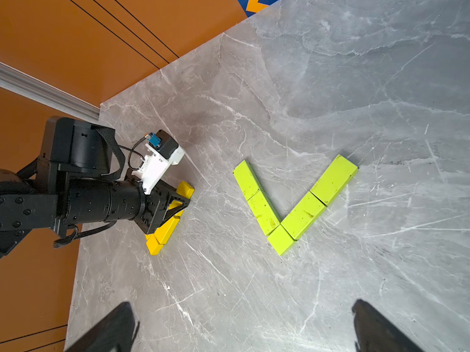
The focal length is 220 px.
1. Would the yellow block @ (187,190) remain out ahead of the end effector after it moves 20 cm forward? Return a boolean.
true
2. Is the yellow block @ (187,190) on the left or right of the gripper as seen in the photo?
left
